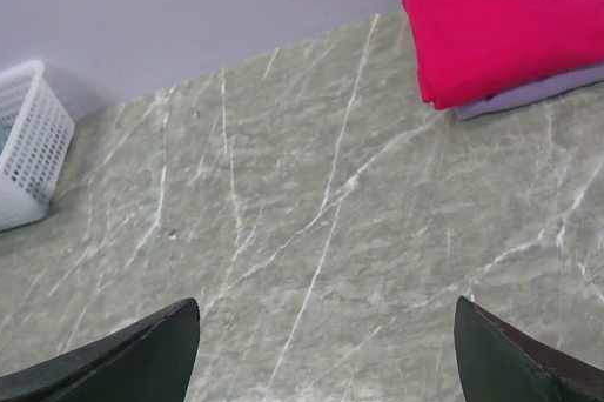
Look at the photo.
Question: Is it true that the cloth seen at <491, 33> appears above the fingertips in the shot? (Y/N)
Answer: Y

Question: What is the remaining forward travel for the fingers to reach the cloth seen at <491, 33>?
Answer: ~372mm

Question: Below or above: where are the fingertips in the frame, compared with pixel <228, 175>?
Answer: below

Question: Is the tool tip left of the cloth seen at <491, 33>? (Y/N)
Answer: Y

